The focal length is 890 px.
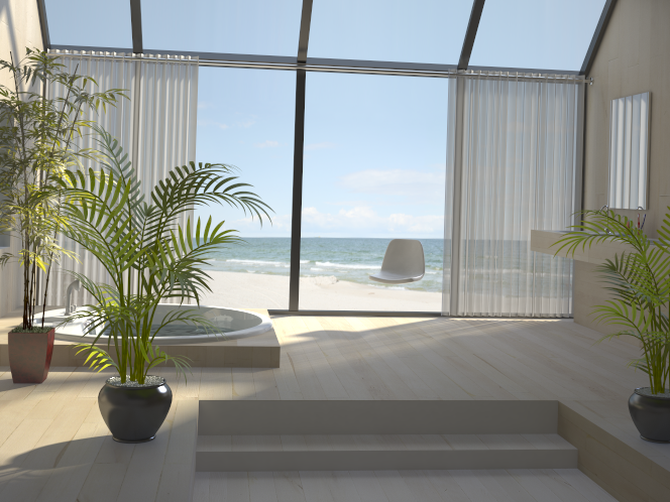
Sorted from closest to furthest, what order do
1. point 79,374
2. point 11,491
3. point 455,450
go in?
point 11,491 < point 455,450 < point 79,374

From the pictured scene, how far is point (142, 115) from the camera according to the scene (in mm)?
7166

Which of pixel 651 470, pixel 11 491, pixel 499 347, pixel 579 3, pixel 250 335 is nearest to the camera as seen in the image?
pixel 11 491

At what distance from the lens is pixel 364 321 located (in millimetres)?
7302

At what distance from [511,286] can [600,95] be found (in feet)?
5.81

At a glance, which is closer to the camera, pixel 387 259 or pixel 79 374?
pixel 79 374

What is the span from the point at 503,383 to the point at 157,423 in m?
2.14

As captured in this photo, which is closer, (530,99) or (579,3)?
(530,99)

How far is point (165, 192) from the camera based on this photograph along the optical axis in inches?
148

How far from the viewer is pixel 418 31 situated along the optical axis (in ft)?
57.5

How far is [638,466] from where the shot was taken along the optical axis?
3787mm

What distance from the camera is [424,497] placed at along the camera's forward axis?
3944 mm

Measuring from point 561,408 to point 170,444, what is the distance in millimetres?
2050

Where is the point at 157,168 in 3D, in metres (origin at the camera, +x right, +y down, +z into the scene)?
(-1.43, -0.67, 7.20)

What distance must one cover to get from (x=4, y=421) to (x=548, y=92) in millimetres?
5290

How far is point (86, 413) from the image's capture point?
13.5 feet

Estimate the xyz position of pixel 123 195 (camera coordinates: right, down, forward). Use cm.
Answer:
(-84, -22, 356)

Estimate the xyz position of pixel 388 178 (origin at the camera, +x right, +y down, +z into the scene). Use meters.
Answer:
(1.08, -1.44, 17.74)

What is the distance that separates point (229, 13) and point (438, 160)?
504 centimetres

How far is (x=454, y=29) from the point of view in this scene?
1745 cm

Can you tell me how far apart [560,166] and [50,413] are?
16.3 feet

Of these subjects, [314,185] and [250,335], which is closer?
[250,335]

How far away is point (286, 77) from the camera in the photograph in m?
17.5
